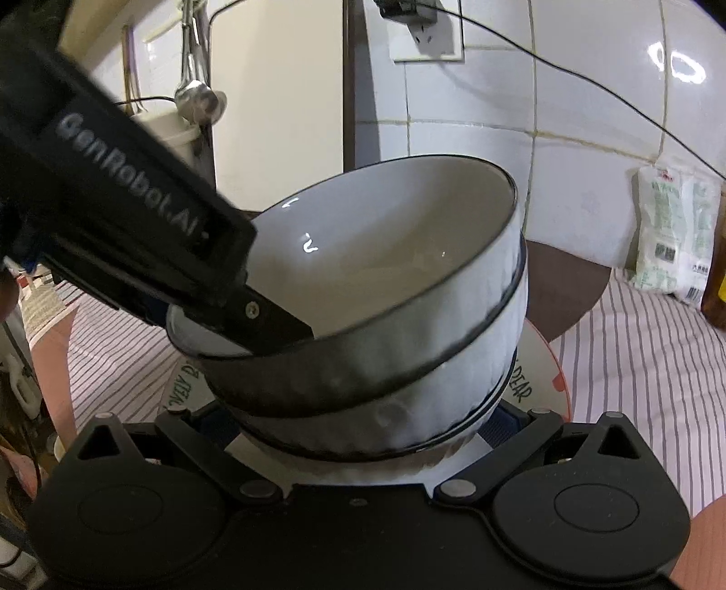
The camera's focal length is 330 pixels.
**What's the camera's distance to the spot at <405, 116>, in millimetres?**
around 358mm

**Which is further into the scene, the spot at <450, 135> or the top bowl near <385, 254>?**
the spot at <450, 135>

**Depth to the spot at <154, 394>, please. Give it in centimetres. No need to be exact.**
around 22cm

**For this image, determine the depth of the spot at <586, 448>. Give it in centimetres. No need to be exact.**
around 6cm

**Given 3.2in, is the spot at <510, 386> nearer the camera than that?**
nope

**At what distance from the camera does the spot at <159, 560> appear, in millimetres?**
around 33mm

